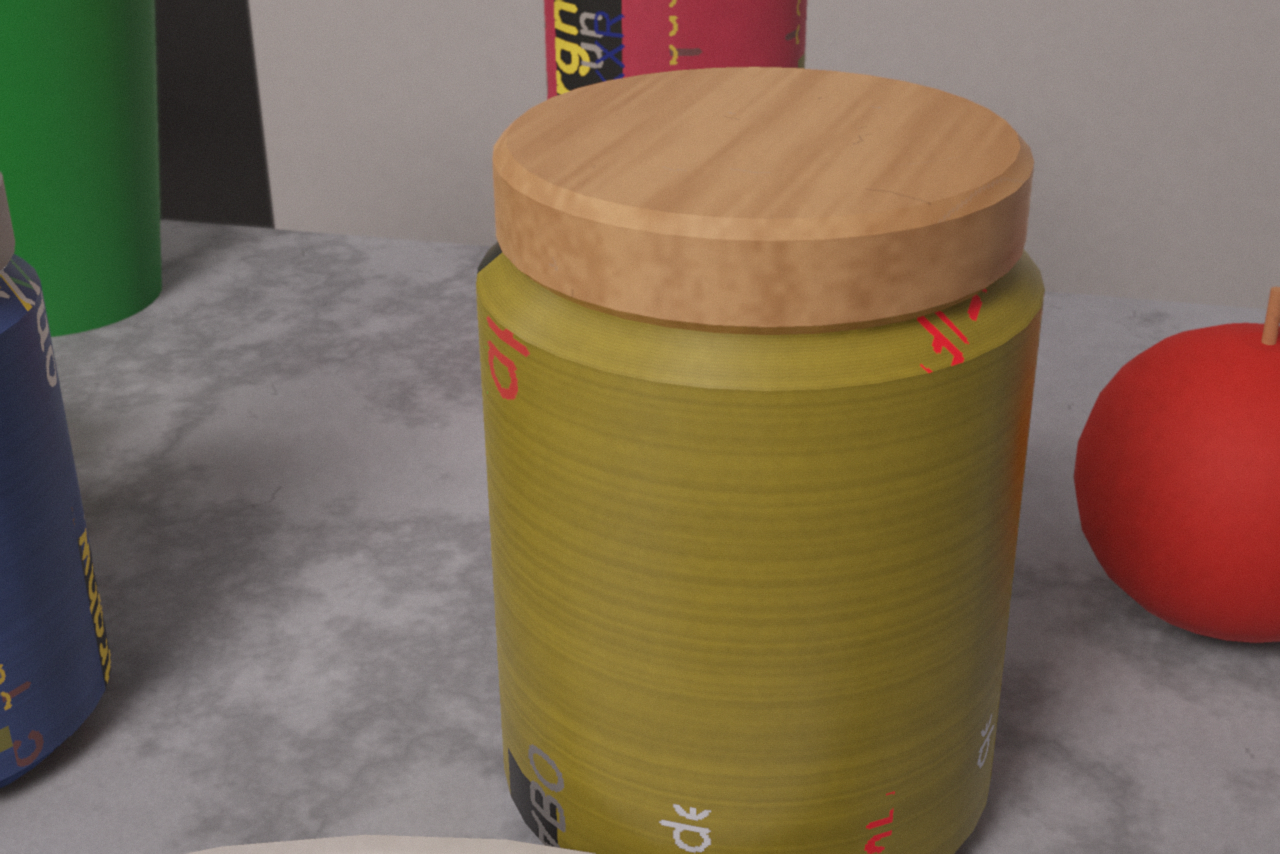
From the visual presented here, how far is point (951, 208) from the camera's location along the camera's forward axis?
0.199 metres

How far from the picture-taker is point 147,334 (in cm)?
44.1

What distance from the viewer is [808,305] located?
0.196m

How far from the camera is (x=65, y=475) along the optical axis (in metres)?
0.269

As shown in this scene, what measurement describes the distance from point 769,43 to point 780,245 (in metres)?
0.213

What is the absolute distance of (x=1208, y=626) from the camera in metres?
0.293

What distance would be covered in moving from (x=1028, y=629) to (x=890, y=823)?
0.292 feet

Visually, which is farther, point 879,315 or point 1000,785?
point 1000,785

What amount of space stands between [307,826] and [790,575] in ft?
0.333

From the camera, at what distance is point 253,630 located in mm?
314

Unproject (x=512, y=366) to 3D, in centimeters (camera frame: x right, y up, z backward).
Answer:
(-1.7, 0.8, -21.7)

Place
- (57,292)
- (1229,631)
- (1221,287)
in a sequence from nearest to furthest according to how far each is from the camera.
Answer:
(1229,631) < (57,292) < (1221,287)

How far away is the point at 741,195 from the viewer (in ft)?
0.659

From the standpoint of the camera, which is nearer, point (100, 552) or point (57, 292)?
point (100, 552)

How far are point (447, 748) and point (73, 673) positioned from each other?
0.064 metres

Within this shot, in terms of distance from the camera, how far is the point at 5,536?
253mm

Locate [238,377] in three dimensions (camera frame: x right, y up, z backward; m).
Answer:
(-0.102, 0.013, -0.416)

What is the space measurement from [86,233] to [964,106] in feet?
0.898

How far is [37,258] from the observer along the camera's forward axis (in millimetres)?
427

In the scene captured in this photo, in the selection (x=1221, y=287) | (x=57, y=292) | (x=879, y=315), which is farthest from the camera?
(x=1221, y=287)

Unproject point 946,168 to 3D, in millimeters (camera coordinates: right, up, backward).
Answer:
(39, 33, -210)

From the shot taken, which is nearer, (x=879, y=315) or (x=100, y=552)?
(x=879, y=315)

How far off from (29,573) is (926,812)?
0.144m
